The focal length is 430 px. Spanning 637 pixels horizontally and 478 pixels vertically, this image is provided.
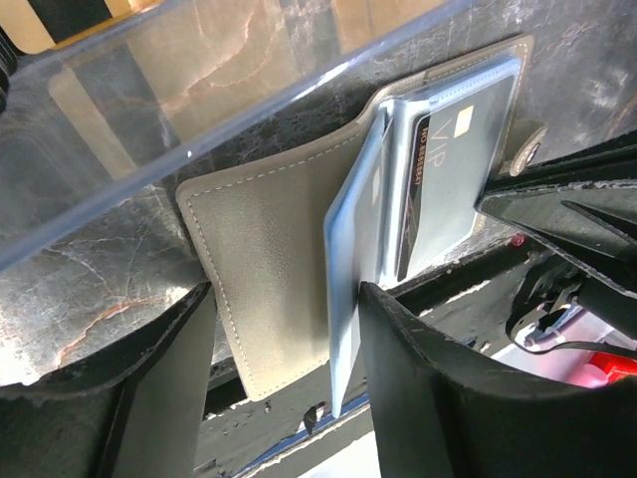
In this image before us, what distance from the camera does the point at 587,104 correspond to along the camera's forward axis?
0.793 feet

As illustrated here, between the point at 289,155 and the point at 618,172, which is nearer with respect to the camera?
the point at 289,155

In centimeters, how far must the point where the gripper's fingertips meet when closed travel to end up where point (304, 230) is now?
2.7

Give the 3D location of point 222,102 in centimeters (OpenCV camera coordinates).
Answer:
(-2.7, -3.8, 11.8)

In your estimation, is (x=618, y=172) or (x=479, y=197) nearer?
(x=618, y=172)

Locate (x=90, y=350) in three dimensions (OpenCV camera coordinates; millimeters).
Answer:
(-75, 37, 137)

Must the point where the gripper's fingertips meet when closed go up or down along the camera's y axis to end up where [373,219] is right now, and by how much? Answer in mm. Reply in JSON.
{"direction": "up", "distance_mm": 27}

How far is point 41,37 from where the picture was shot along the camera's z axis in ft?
0.265

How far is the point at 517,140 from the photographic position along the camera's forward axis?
207 mm

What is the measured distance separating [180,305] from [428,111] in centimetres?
10.3

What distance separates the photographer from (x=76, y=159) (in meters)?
0.104

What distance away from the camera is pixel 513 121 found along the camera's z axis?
0.675 ft

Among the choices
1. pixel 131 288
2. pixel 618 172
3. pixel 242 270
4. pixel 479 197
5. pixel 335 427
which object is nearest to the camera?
pixel 131 288

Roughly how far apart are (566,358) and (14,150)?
68.8cm

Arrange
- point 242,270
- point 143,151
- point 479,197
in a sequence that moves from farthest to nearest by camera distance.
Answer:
point 479,197
point 242,270
point 143,151

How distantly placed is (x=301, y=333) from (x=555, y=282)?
0.252m

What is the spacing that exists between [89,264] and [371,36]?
0.110 metres

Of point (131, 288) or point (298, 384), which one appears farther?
point (298, 384)

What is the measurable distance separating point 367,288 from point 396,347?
0.146ft

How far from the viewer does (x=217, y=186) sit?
132 millimetres

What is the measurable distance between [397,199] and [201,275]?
0.080 meters

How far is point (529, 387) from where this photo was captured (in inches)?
2.57

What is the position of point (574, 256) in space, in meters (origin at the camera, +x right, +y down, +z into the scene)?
(0.119, 0.008, 0.206)

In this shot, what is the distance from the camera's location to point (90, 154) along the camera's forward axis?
0.105m

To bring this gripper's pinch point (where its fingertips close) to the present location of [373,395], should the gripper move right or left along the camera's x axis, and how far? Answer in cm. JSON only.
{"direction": "right", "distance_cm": 2.6}

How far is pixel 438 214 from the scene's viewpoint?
195mm

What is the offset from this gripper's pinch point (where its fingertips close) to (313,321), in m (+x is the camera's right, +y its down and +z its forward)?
(0.008, 0.019, 0.050)
